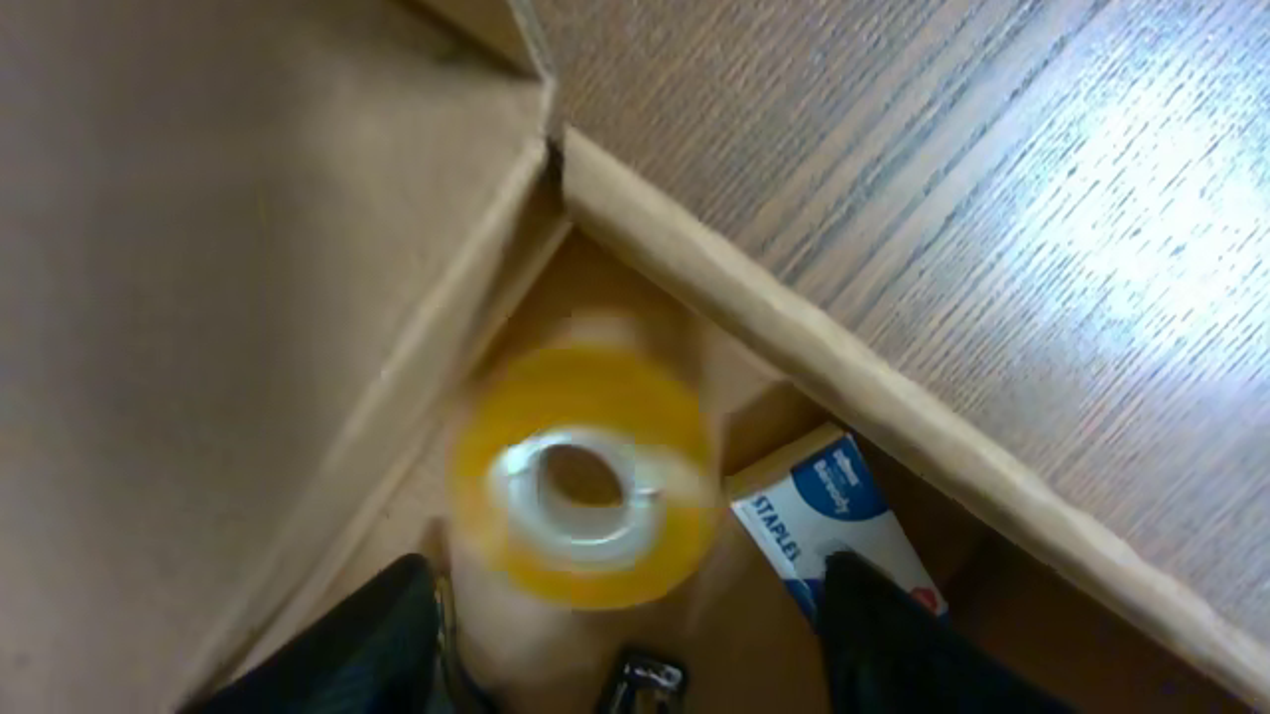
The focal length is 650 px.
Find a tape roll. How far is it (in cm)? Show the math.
Position in the image: (584, 488)
Opposite edges: (586, 346), (586, 607)
Span in the image = 607 − 346 = 261 px
Actual span ≈ 5.6 cm
Distance from the camera = focal length × actual span / span in the image = 650 × 5.6 / 261 = 13.9 cm
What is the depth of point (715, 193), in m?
0.15
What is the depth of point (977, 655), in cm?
6.4
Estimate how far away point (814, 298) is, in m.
0.15
